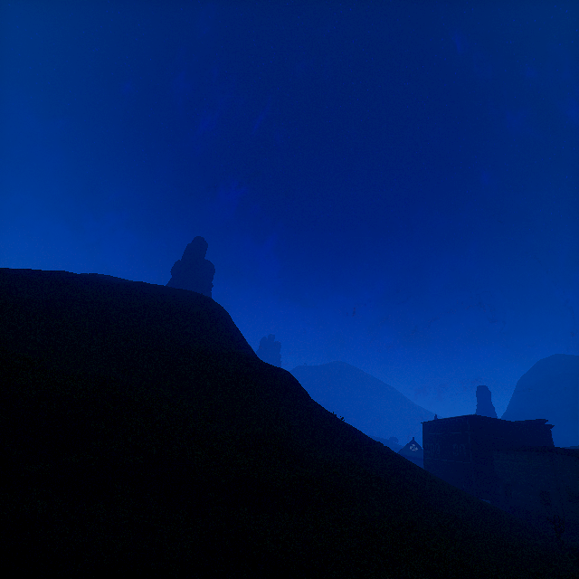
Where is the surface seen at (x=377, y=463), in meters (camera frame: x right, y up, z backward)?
(8.45, -16.67, -27.72)

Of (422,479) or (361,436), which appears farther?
(361,436)

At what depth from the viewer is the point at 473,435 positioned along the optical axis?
42.4 meters

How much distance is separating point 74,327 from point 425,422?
59443 mm

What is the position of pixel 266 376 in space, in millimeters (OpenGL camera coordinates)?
(-2257, -8543, -28328)

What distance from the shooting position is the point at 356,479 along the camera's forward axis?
19906 mm

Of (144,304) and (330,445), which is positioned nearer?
(330,445)

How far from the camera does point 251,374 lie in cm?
2620

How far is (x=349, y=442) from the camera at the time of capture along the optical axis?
97.2 feet

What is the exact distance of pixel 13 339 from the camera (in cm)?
1784

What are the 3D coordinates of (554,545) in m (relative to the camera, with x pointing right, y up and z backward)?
(18.15, -17.59, -19.86)

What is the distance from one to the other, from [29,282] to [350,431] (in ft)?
120

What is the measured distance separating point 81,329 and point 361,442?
97.0 ft

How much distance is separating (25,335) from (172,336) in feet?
38.2

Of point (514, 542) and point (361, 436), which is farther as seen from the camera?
point (361, 436)

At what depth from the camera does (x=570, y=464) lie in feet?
102

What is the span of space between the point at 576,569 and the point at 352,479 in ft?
37.4

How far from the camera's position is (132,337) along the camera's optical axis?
83.5 ft

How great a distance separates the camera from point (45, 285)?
29.5m

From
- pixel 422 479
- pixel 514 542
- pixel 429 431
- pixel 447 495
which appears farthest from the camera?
pixel 429 431

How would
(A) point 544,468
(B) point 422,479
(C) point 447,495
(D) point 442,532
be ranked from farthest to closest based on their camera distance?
(A) point 544,468 → (B) point 422,479 → (C) point 447,495 → (D) point 442,532

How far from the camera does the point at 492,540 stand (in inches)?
691

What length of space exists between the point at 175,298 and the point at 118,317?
1460cm
